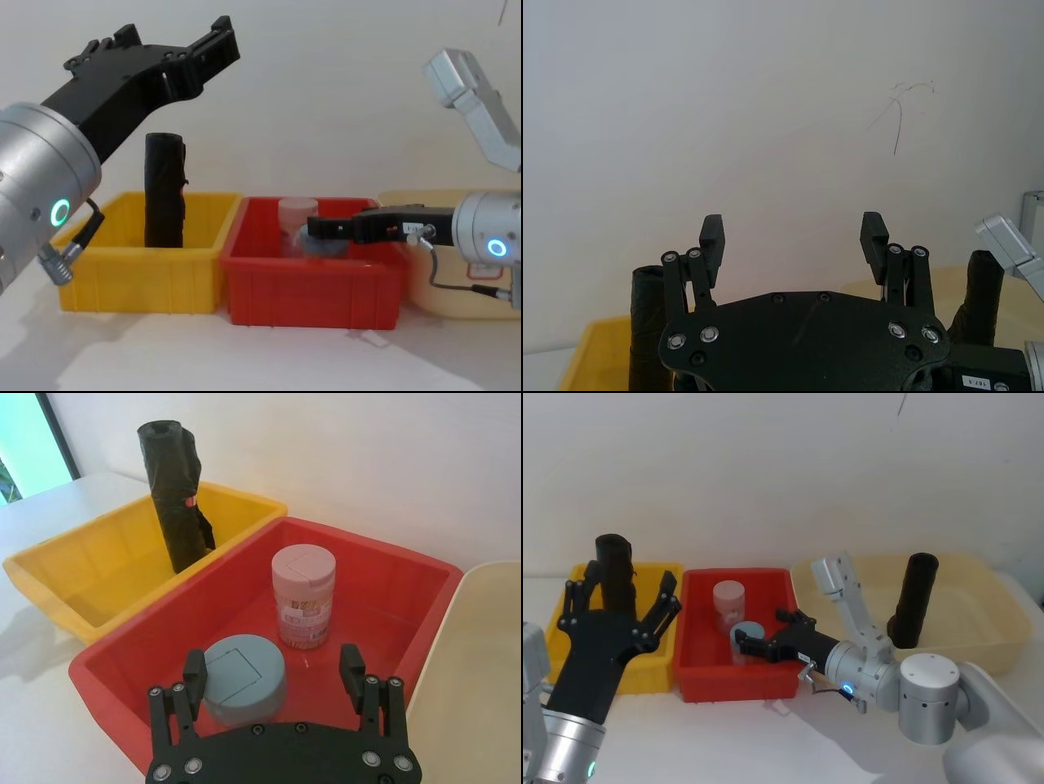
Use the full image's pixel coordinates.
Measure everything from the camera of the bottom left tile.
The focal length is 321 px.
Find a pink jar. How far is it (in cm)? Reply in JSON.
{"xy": [301, 599], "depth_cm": 24.0}
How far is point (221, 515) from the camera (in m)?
0.411
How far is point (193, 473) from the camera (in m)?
0.316
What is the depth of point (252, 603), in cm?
33.0
